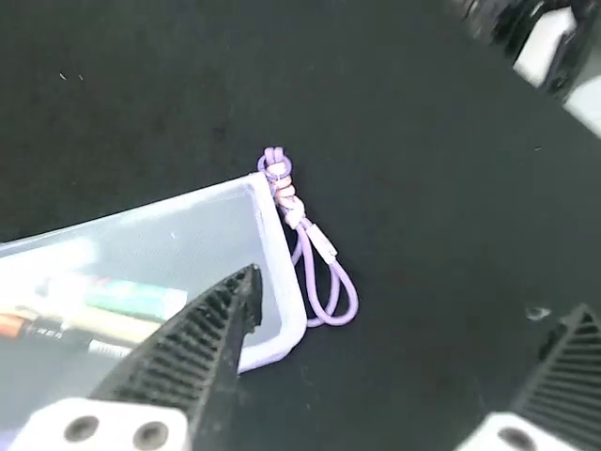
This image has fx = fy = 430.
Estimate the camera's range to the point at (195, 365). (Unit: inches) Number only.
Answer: 3.6
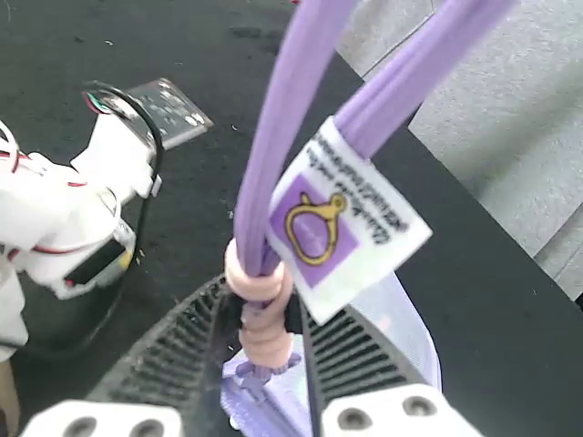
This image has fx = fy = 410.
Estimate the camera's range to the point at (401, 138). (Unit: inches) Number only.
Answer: 21.4
